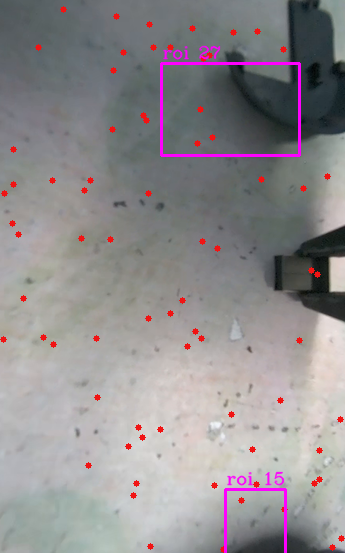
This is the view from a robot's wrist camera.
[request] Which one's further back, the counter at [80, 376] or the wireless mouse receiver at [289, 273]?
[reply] the wireless mouse receiver
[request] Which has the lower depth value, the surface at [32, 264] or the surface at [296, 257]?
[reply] the surface at [32, 264]
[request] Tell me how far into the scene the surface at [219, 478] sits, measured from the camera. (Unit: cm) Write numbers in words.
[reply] eight centimetres
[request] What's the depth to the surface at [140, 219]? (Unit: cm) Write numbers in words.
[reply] seven centimetres
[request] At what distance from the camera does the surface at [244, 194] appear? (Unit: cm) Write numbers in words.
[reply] nine centimetres
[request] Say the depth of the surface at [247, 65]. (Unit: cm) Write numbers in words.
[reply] nine centimetres
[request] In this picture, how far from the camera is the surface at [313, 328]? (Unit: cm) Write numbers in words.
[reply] ten centimetres
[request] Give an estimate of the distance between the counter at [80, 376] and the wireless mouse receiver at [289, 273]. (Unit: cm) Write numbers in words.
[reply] seven centimetres
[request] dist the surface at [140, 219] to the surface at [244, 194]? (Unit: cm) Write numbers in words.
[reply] three centimetres
